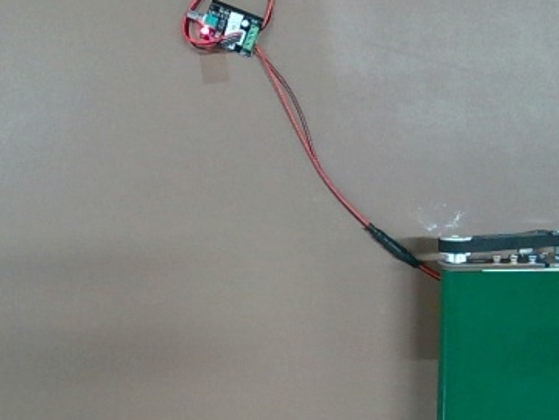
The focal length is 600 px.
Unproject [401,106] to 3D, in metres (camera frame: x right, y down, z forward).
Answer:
(0.108, -0.092, 0.553)

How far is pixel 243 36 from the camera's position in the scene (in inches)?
21.16

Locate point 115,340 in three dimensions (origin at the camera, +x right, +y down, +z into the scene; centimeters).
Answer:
(-16.2, 12.8, 57.4)

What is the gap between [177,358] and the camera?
22.64 inches

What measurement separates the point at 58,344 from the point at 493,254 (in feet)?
1.356

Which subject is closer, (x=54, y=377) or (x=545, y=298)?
(x=545, y=298)

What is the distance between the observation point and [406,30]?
1.794ft

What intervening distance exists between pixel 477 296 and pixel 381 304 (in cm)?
9.8

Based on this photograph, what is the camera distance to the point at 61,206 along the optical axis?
0.562 meters

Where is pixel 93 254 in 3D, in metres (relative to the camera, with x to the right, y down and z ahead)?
(-0.179, 0.043, 0.566)

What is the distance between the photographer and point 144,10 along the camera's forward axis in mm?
546

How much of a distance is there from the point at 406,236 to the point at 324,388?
0.545 ft

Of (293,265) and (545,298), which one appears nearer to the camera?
(545,298)

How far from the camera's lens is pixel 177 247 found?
0.565 m

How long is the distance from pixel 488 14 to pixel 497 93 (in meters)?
0.068

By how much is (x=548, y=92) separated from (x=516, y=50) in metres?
0.047

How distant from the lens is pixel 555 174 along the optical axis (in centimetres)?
55.7

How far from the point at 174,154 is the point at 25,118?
0.474 ft

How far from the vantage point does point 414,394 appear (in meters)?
0.577

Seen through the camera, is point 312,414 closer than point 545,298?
No

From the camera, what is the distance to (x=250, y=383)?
1.893 ft
